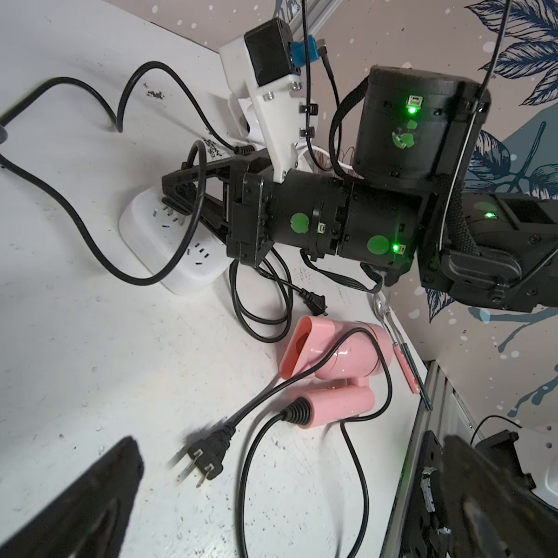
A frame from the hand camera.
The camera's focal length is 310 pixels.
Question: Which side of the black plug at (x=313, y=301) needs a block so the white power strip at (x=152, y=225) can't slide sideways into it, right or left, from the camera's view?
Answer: left

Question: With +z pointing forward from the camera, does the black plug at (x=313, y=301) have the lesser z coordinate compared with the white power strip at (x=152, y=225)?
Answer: no

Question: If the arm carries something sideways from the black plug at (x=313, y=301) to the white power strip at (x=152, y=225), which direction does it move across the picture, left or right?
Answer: left

